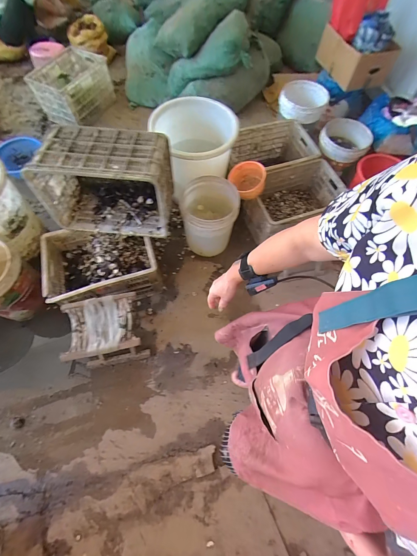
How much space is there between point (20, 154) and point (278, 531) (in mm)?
2847

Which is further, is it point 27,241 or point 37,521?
point 27,241

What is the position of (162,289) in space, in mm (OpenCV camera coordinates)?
(-274, 71, 1499)

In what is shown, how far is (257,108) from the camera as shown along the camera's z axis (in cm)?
188.1

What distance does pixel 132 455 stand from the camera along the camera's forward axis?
3.798ft

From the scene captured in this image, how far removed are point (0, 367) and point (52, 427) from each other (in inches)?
43.63

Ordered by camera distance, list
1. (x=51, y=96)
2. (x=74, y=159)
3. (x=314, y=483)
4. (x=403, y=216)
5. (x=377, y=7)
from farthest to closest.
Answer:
(x=51, y=96) > (x=377, y=7) > (x=74, y=159) > (x=314, y=483) > (x=403, y=216)

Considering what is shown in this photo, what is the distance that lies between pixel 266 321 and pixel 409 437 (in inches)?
14.46

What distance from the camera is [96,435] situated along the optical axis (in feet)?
3.90

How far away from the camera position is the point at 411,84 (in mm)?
1361

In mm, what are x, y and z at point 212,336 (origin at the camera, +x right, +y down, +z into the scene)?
(24, 326, 1393)

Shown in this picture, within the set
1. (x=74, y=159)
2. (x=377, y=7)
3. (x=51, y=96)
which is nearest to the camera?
(x=74, y=159)

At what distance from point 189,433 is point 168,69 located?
9.288ft

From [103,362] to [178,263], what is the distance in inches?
27.41

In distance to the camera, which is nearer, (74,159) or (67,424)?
(74,159)

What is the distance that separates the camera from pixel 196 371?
1.30 m

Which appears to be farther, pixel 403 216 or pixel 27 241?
pixel 27 241

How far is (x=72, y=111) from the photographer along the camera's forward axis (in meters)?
2.19

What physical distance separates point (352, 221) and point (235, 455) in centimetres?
61.4

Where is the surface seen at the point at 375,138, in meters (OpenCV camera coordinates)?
(0.953, -0.800, 1.433)

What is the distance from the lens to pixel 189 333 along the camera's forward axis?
1392 mm

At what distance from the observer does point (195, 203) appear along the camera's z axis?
1458mm

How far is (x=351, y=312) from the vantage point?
0.24m
